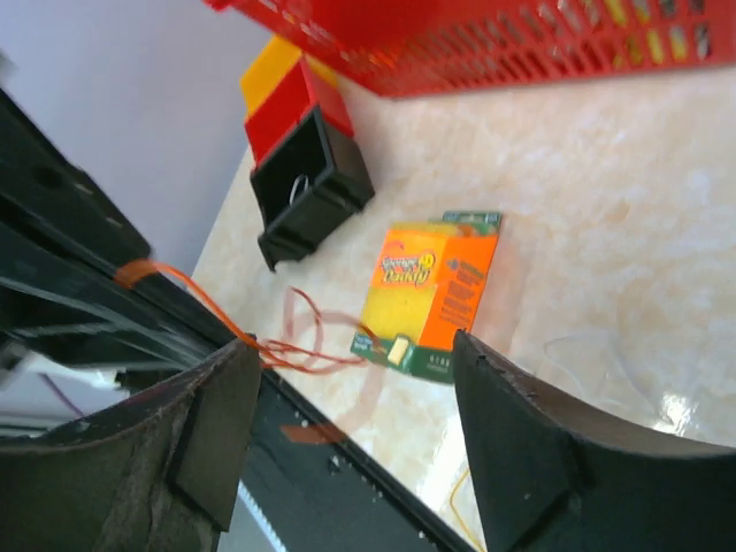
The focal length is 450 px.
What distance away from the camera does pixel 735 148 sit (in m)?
0.298

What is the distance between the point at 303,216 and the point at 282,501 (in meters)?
0.317

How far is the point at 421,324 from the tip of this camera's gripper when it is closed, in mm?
207

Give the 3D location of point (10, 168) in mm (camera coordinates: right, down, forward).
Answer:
(-105, -33, 131)

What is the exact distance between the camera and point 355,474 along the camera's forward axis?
43.5cm

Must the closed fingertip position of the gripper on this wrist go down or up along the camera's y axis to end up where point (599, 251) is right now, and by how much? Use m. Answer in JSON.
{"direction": "up", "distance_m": 0.042}

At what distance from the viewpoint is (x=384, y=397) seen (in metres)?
0.440

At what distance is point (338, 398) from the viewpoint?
48.2 centimetres

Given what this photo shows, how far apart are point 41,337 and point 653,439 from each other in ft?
0.609

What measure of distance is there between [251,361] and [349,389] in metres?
0.355

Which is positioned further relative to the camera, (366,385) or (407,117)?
(407,117)

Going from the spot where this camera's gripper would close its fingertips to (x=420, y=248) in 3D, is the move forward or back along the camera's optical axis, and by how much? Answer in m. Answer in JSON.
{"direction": "forward", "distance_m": 0.224}

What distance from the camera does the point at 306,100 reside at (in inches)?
25.73

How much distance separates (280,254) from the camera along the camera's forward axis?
0.576m

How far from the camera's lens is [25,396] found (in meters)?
0.760

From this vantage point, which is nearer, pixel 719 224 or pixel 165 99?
pixel 719 224

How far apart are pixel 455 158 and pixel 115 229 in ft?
1.258

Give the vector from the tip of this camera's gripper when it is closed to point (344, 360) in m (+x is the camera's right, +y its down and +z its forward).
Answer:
(-0.022, 0.068, 0.344)

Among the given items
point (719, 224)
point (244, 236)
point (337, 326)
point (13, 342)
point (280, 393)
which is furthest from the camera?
point (244, 236)

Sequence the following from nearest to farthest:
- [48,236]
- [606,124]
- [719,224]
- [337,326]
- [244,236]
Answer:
[48,236] → [719,224] → [606,124] → [337,326] → [244,236]

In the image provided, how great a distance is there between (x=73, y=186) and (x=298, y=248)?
430mm

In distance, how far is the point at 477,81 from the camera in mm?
444

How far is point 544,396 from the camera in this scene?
3.64 inches

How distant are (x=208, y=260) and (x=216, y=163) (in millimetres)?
195

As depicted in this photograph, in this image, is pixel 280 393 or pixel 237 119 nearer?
pixel 280 393

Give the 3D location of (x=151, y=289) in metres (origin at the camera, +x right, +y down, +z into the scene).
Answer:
(-0.069, 0.003, 0.142)

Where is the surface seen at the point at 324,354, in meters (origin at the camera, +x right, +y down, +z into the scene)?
(-0.049, 0.086, 0.517)
